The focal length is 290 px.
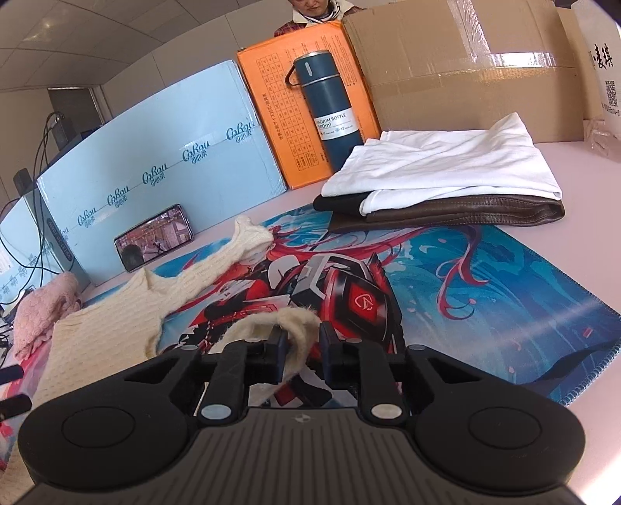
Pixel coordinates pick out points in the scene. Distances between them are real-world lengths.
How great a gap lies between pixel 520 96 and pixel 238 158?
0.520m

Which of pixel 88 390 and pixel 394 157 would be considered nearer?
pixel 88 390

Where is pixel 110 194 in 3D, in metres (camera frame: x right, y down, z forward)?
(-0.362, -0.122, 0.458)

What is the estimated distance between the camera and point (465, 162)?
238mm

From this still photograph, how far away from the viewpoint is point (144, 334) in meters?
0.250

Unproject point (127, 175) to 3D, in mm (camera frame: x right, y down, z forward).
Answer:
(-319, -154, 454)

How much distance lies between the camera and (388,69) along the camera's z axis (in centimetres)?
38.8

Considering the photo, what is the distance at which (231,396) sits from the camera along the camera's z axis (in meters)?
0.062

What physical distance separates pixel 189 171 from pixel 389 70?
0.389 metres

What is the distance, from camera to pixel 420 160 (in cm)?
29.4

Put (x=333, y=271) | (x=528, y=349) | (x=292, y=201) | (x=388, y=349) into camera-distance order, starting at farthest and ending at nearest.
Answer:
(x=292, y=201) → (x=333, y=271) → (x=388, y=349) → (x=528, y=349)

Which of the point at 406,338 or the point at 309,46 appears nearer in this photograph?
the point at 406,338

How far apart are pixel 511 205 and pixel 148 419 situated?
0.281 m

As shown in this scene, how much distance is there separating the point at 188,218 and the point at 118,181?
159 millimetres

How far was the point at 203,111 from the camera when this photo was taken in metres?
0.444

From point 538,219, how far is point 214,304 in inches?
12.87

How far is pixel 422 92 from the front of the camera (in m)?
0.390

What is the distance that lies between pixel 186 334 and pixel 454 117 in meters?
0.498

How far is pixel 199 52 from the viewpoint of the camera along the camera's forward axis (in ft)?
10.250

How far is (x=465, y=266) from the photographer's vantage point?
0.195 m

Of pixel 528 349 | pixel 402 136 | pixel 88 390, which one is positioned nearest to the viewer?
pixel 88 390

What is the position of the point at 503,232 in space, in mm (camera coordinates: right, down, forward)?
(178, -23, 208)

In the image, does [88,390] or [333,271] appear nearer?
[88,390]
